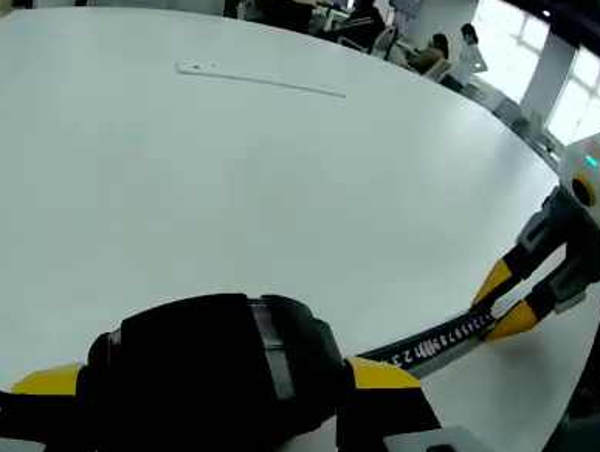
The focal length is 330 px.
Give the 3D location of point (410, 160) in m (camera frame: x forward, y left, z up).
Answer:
(0.452, -0.161, 0.090)

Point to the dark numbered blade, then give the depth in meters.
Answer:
[430, 348], 0.197 meters

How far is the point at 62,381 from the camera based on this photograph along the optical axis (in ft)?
0.233

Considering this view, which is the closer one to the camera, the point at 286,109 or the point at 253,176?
the point at 253,176

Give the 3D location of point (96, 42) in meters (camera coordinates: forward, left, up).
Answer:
(0.422, 0.335, 0.317)

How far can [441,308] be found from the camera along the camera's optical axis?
249 millimetres

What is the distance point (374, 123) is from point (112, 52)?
0.440 meters

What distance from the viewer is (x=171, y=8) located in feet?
2.830

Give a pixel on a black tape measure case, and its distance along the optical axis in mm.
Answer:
(214, 384), 66 mm

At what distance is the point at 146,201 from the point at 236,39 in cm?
60.5

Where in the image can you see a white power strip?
[262, 75]

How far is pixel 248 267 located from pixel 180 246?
46 millimetres

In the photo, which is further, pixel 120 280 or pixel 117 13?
pixel 117 13

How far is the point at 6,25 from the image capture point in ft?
1.333

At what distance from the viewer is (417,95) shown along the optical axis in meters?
0.878

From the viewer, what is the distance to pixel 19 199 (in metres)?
0.166

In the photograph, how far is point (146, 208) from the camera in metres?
0.209

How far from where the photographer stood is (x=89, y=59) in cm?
36.0

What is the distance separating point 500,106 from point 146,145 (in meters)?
5.584
